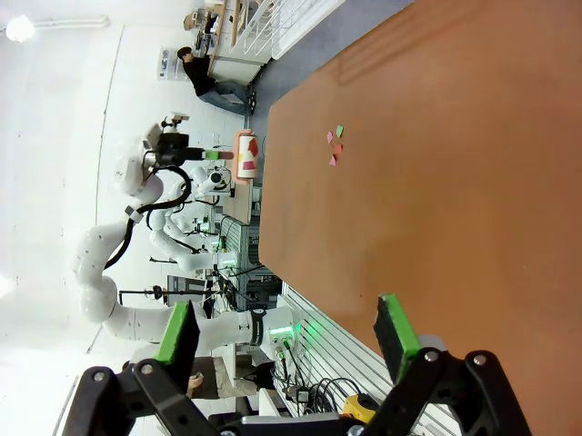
1. Depth reading at the surface at (x=496, y=133) in mm?
329 millimeters
2. Which is the closer of the two, the surface at (x=366, y=47) or the surface at (x=273, y=283)?
the surface at (x=366, y=47)
3. Is the surface at (x=572, y=248) less than 600 millimeters from the camera? Write 1 for yes and 0 for no.
1
4. Who is nearer to the camera, the surface at (x=113, y=28) or the surface at (x=423, y=325)?
the surface at (x=423, y=325)
